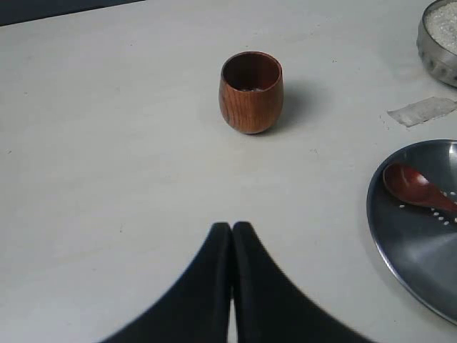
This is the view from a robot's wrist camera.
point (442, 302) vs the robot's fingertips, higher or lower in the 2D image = lower
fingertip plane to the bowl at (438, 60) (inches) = 13.8
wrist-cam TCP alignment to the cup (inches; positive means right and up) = (0.9, 0.3)
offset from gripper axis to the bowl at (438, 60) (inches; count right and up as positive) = (10.2, 1.1)
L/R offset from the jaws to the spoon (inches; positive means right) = 7.1
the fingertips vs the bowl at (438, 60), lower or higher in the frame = lower
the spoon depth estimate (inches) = 14.4
